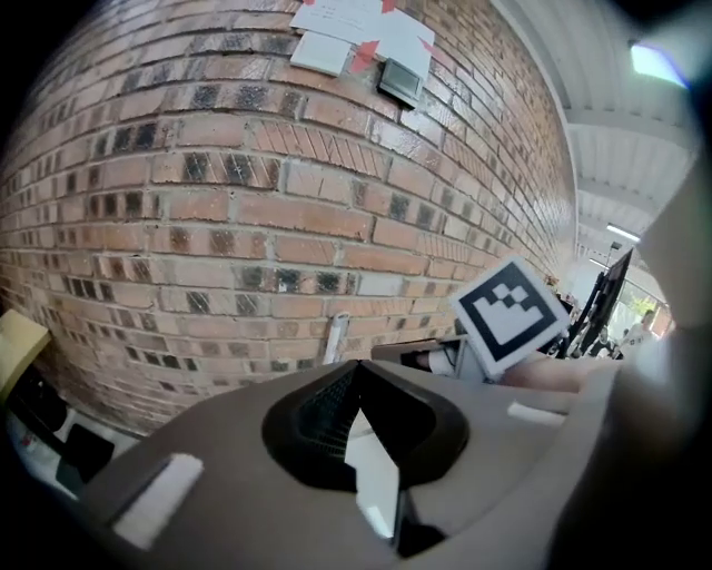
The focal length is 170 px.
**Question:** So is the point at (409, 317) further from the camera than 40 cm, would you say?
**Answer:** Yes.

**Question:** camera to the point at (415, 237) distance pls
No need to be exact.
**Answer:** ~38 cm.

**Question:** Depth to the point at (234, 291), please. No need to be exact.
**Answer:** ~28 cm.

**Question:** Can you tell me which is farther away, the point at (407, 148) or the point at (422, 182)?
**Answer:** The point at (422, 182).

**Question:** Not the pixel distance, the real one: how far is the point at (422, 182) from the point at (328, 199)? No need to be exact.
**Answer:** ~21 cm.

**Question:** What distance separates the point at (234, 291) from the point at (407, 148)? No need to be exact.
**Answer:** ~44 cm.

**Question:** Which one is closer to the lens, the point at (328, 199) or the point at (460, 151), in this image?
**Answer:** The point at (328, 199).

